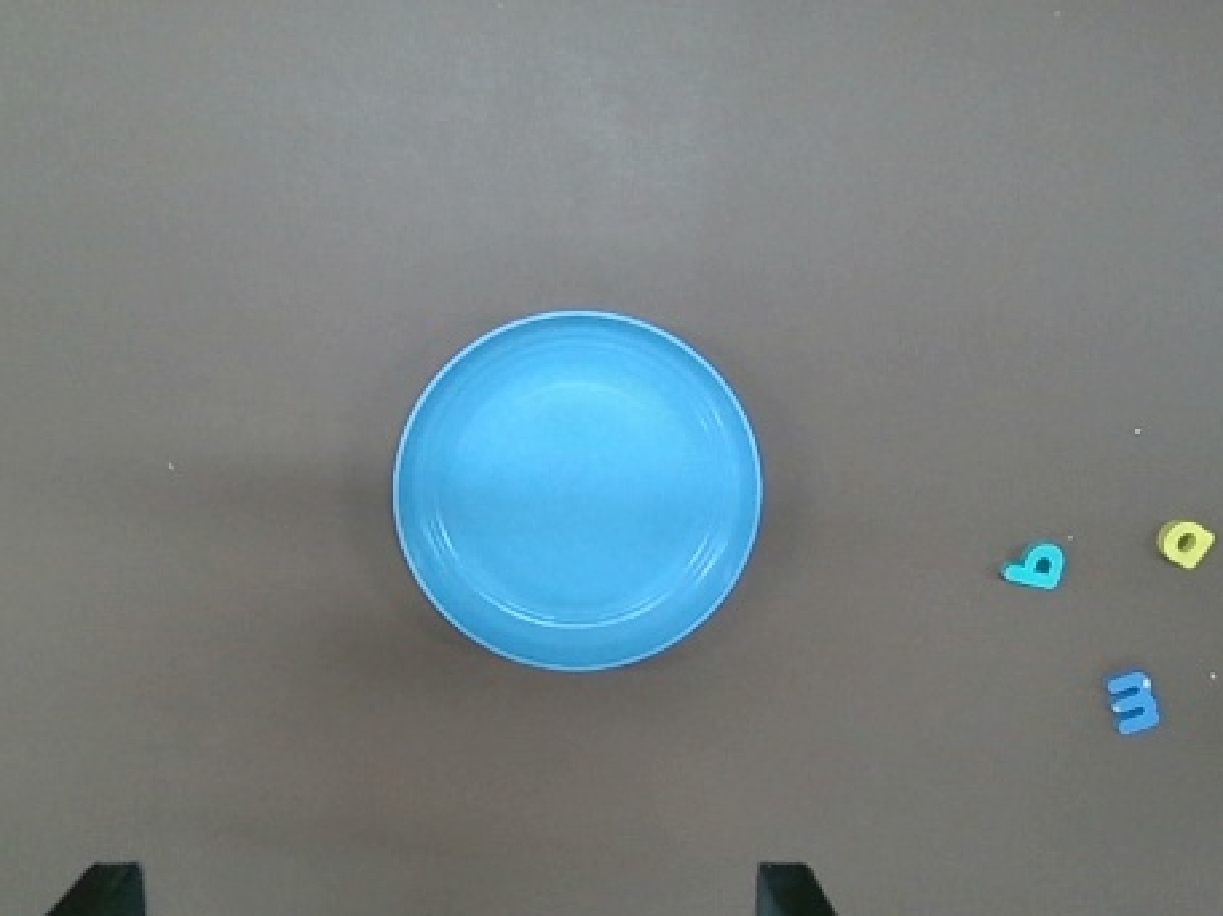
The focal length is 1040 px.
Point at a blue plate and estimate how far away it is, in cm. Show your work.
Position in the image: (579, 462)
Edges: (394, 490), (761, 490)
Size in the image = 761 - 394 = 367 px
True size: about 19.6 cm
Distance from the camera = focal length * true size / size in the image = 1040 * 19.6 / 367 = 55.5 cm
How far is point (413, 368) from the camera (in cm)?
56.4
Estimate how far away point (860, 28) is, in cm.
53.0
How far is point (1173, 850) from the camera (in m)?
0.624
